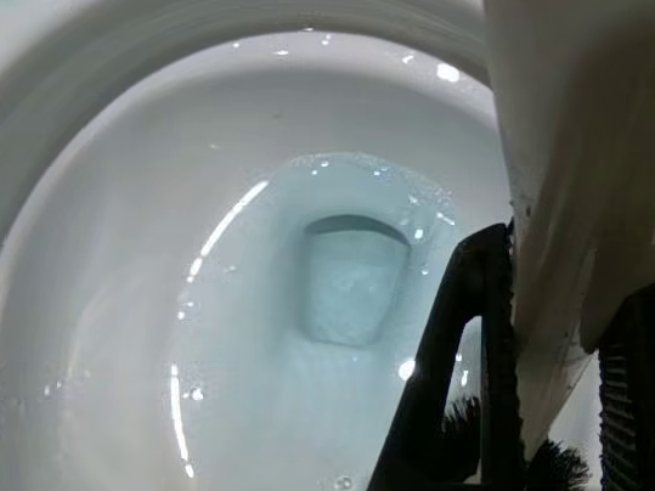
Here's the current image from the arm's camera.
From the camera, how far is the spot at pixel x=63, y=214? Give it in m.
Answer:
0.390 meters.
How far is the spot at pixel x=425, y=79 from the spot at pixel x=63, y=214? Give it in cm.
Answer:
17.8 centimeters.
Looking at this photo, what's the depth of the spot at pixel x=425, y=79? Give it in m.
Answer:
0.372 meters.
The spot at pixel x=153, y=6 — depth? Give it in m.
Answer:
0.336 meters.
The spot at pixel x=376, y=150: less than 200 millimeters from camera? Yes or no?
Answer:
No.
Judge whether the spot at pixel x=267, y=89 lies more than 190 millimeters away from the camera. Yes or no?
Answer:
Yes.
